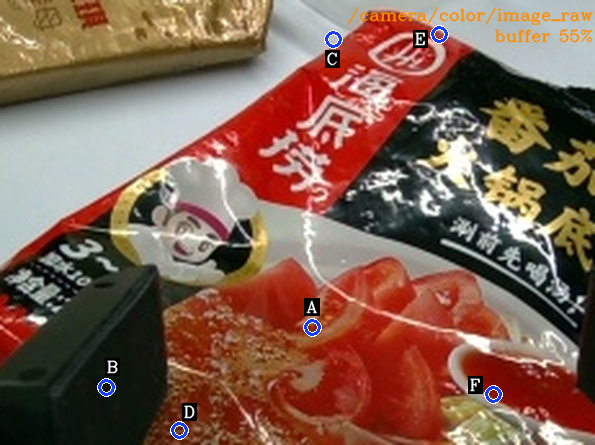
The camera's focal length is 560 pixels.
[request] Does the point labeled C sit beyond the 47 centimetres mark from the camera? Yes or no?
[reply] no
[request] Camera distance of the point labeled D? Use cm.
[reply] 10.2 centimetres, roughly.
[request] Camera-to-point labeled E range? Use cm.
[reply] 20.9 centimetres.
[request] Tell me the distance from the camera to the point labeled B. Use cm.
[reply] The camera is 7.2 centimetres from the point labeled B.
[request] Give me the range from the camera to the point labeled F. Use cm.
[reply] About 12.9 centimetres.
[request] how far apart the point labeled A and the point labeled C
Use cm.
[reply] Roughly 17.2 centimetres in a straight line.
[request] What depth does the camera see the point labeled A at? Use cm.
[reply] The point labeled A sits about 13.3 centimetres away.
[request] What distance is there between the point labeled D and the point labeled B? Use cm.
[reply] Best guess: 3.4 centimetres.
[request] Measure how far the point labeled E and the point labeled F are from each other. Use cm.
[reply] Straight line: 13.7 centimetres.
